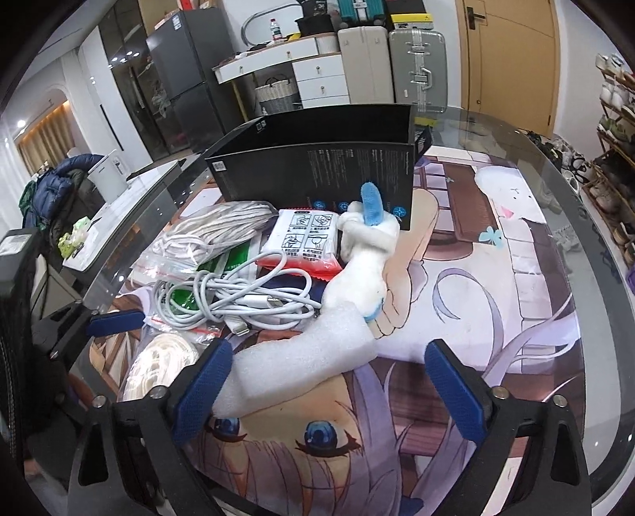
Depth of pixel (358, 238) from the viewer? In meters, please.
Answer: It's roughly 0.152m from the lens.
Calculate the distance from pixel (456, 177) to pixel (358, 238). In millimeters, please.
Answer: approx 161mm
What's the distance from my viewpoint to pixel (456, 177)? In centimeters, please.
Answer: Its depth is about 22.3cm.
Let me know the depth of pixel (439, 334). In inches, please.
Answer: Pixel (439, 334) sits about 5.1in away.
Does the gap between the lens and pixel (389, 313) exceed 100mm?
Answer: yes
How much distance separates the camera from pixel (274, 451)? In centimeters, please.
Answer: Estimated at 10.4cm.
